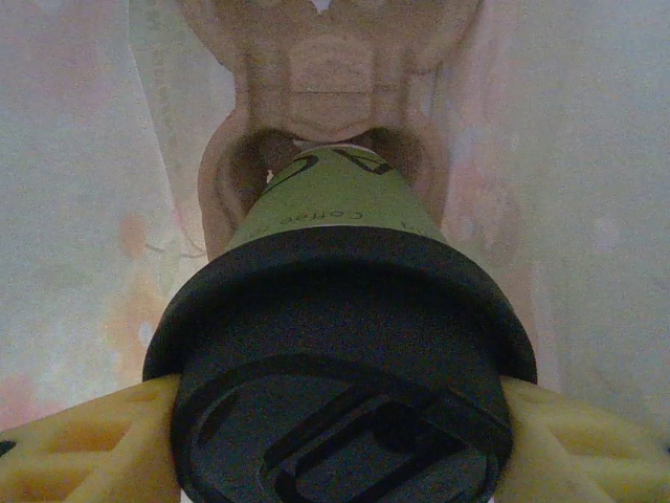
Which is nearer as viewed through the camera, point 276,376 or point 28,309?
point 276,376

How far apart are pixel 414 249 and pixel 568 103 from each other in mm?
180

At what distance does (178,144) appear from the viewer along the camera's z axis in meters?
0.206

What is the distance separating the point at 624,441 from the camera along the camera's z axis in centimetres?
6.8

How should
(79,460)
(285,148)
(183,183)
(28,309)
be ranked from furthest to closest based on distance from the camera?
(28,309) > (183,183) > (285,148) > (79,460)

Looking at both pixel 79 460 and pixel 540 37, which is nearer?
pixel 79 460

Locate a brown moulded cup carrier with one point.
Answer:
(324, 73)

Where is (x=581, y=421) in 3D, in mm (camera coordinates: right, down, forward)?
(44, 30, 72)

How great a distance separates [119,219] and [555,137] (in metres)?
0.238

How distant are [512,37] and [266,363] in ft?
0.636

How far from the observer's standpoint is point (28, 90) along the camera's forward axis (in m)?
0.192

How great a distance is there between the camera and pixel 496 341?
0.086 m

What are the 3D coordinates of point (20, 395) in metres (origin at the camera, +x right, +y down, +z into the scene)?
(-0.217, 0.100, 0.283)

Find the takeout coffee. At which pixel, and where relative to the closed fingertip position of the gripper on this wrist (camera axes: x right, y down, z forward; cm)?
(324, 199), offset (-0.4, -4.7, 1.0)

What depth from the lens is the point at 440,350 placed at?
70 mm

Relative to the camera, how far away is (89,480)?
56 mm

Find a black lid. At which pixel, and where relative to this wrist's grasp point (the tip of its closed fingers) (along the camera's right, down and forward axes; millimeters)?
[335,346], offset (-1, -19, -29)

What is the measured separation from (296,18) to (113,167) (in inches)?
4.93

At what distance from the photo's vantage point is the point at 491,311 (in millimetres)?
81

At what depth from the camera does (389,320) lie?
71 mm
